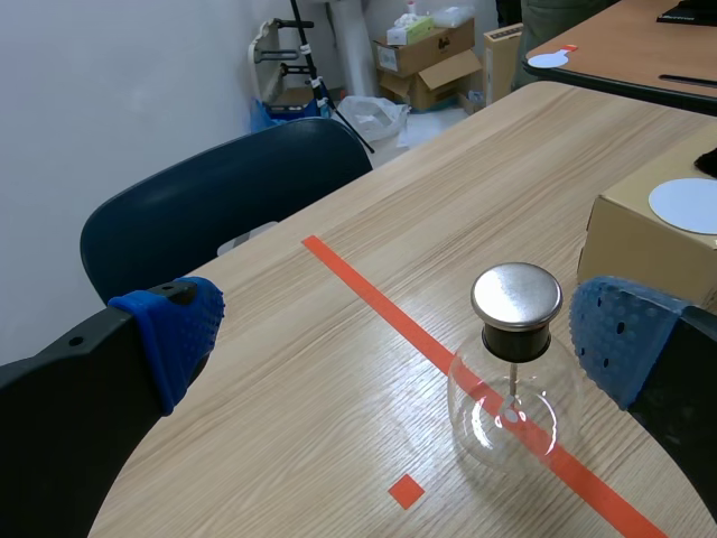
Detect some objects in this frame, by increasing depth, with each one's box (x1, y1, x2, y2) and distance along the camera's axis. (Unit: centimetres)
clear glass jar: [448, 263, 583, 475]; 28.4 cm
white round disc: [649, 178, 717, 234]; 33.7 cm
brown cardboard box: [578, 126, 717, 312]; 36.8 cm
dark blue chair: [81, 119, 372, 304]; 61.5 cm
white round disc: [528, 50, 569, 68]; 80.5 cm
brown cardboard box: [483, 24, 523, 106]; 176.3 cm
black tripod: [290, 0, 375, 154]; 191.1 cm
white plastic bag: [338, 96, 409, 142]; 202.3 cm
tissue box: [387, 17, 435, 46]; 203.7 cm
brown cardboard box: [374, 19, 475, 77]; 208.5 cm
brown cardboard box: [380, 49, 482, 111]; 214.2 cm
brown cardboard box: [458, 93, 483, 115]; 218.9 cm

